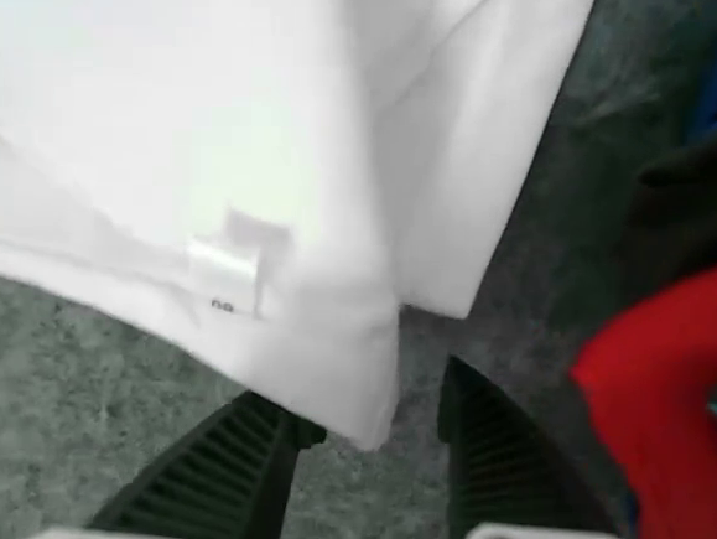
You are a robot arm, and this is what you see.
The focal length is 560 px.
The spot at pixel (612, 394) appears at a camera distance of 9.2 centimetres.
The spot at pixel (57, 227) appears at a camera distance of 13.4 centimetres.
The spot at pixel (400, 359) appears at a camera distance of 15.1 centimetres.
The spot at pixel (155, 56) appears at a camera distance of 12.1 centimetres.
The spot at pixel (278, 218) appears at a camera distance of 13.0 centimetres.
